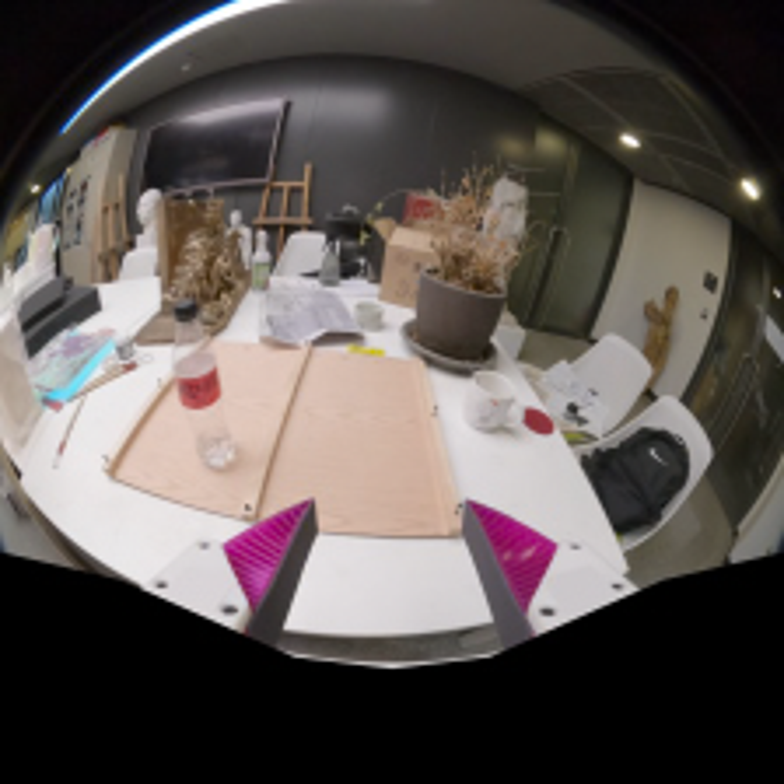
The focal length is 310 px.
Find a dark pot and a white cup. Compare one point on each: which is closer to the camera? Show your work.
Dark pot: at (453, 323), depth ≈ 68.2 cm
White cup: at (488, 404), depth ≈ 53.0 cm
Compare the depths: 53.0 < 68.2
Answer: white cup
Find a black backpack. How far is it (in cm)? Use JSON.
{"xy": [635, 481], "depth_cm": 69.8}
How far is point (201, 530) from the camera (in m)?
0.31
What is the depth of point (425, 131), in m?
1.86
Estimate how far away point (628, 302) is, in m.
2.96
